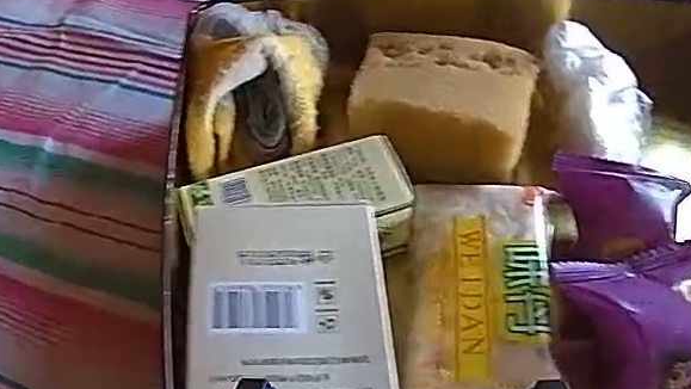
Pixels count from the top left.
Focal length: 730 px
<question>If the WEIDAN packet at pixel x=477, y=312 marks the destination, how far should the white box at pixel x=290, y=360 travel left/right, up/down and forward/back as the camera sees it? Answer in cm.</question>
<answer>right 4.9 cm / up 0.5 cm / forward 4.4 cm</answer>
<question>Given that the white box at pixel x=290, y=360 won't move, must the yellow sponge go left or right to reach it?</question>
<answer>left</answer>
<question>Is the yellow sponge slimmer than 10 cm?</question>
<answer>yes</answer>
